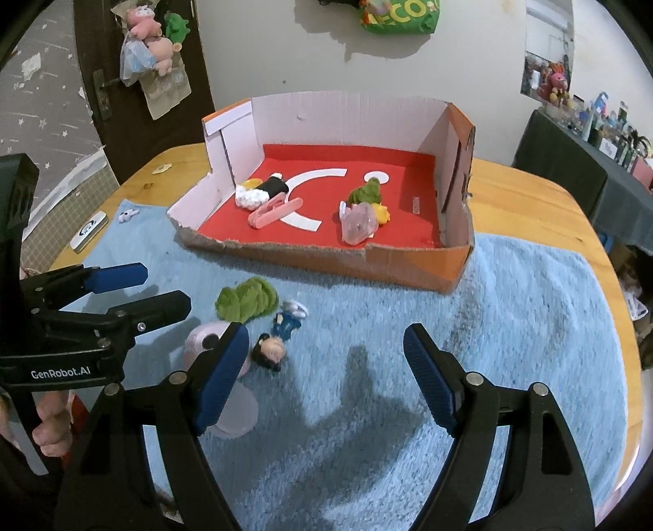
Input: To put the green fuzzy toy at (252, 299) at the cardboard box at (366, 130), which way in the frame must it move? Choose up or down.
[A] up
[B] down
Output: A
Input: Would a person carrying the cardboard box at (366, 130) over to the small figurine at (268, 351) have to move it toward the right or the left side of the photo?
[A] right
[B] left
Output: B
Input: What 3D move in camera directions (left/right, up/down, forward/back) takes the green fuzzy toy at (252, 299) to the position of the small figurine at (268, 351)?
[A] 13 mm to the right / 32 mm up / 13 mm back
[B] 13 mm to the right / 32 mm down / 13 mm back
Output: B
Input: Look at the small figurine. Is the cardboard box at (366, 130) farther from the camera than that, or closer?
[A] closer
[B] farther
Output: B
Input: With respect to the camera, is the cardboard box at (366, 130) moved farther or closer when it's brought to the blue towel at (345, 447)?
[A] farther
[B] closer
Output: B
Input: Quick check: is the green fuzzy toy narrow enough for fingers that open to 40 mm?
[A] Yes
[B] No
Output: A
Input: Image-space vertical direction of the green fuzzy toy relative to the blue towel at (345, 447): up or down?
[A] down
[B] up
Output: B
